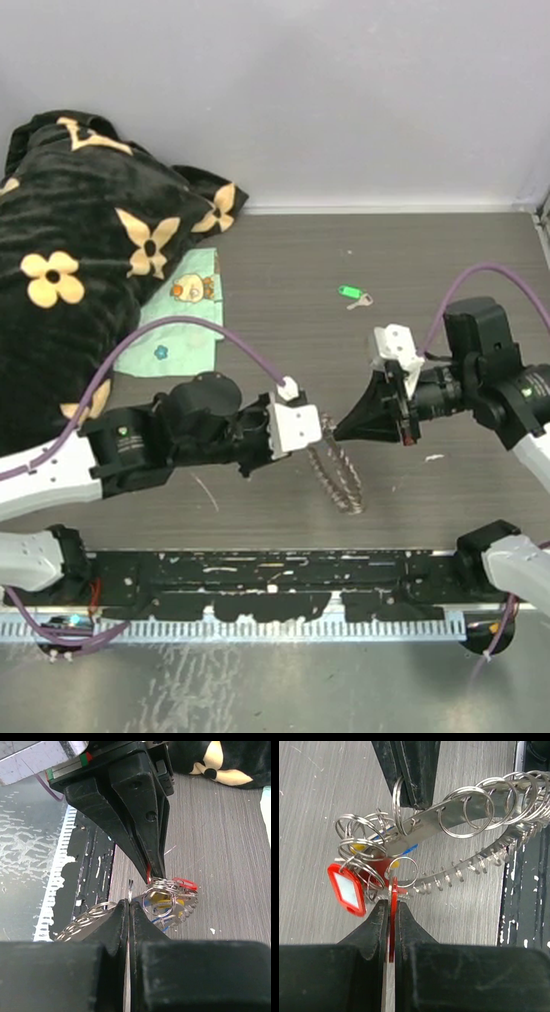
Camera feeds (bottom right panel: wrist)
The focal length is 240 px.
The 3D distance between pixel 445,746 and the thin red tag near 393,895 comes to 34.5 cm.
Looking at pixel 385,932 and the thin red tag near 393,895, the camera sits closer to pixel 385,932.
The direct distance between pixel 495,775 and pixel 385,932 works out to 34.7 cm.
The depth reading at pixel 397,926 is 9.9 cm.
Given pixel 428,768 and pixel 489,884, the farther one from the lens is pixel 489,884.
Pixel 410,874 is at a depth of 35.5 cm.
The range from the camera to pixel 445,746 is 38.8 cm.
